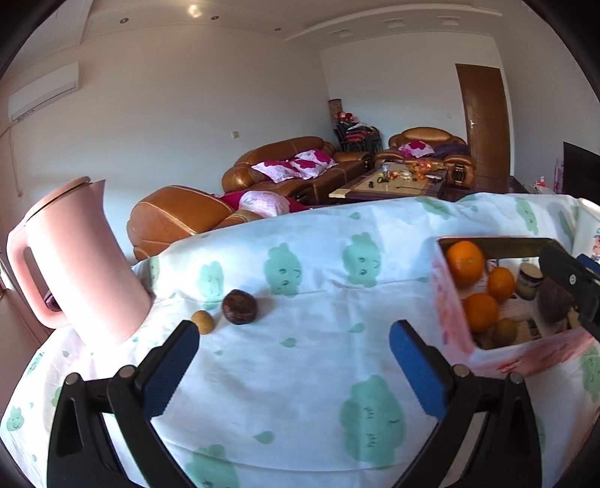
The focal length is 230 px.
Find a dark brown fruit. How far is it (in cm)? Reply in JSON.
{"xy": [240, 309], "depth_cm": 22.4}
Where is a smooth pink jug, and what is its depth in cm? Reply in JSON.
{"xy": [96, 266], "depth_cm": 20.5}
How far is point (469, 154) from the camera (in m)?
2.43
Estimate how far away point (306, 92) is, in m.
3.27
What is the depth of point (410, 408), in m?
0.12
